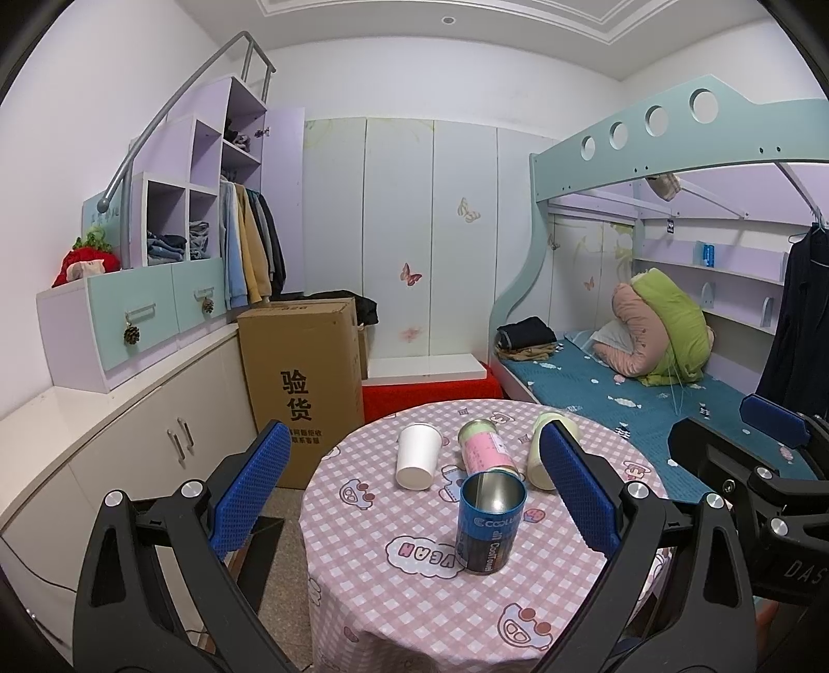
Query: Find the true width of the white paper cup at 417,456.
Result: 6.0 cm
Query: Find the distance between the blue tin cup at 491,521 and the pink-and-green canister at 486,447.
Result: 17.8 cm
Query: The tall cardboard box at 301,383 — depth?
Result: 117.7 cm
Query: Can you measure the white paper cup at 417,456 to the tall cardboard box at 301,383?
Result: 86.9 cm
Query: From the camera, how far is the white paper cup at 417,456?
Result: 43.3 cm
